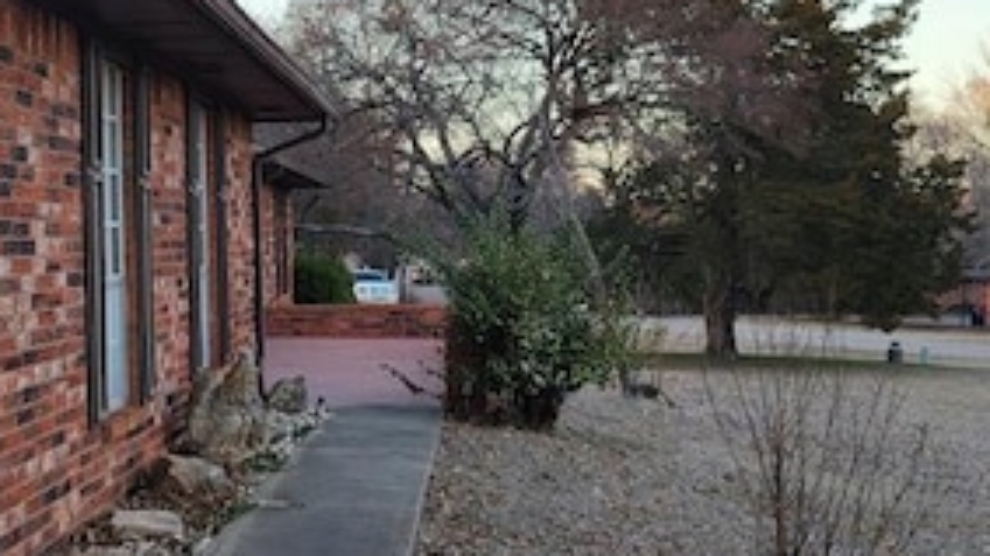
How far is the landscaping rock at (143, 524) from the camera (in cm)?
653.1
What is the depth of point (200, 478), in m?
7.656
